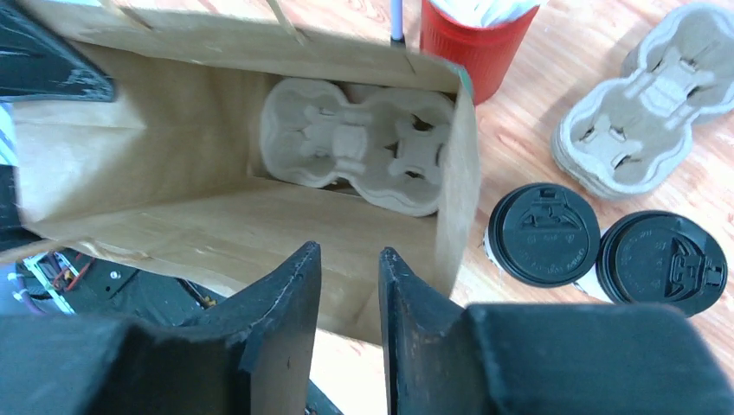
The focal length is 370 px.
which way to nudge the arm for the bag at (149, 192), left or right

left

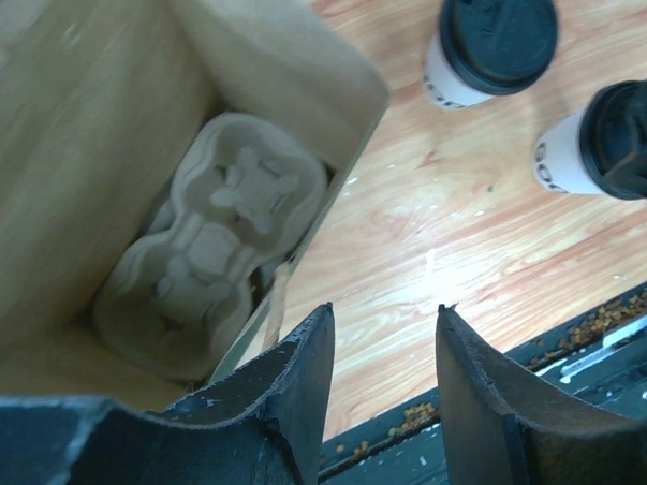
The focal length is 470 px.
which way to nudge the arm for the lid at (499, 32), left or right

right

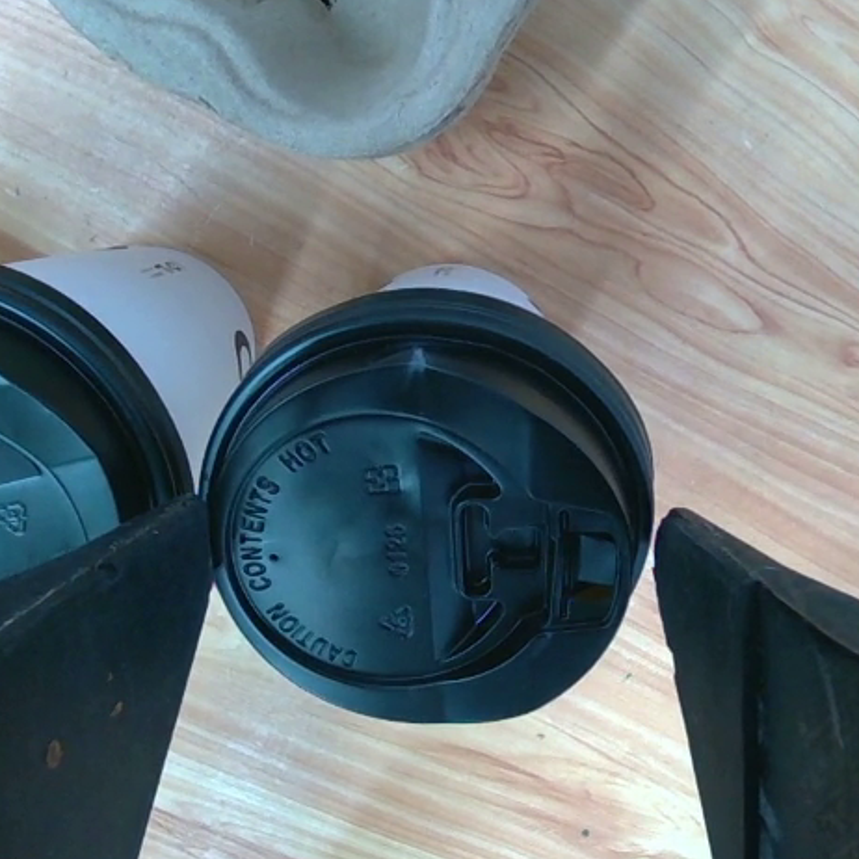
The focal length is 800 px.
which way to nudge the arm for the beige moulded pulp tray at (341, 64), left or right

left

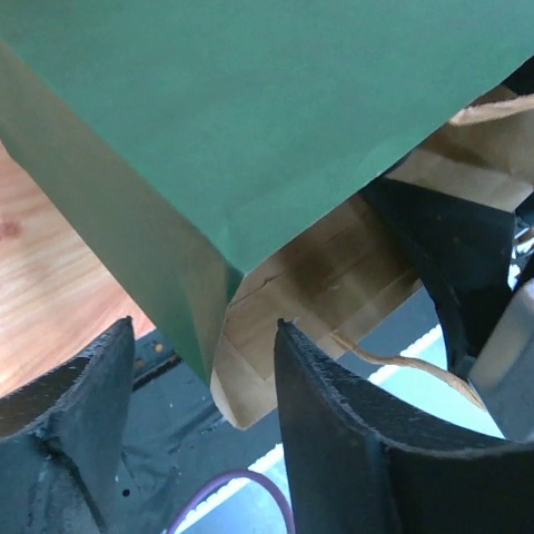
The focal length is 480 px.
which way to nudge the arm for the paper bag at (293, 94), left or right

right

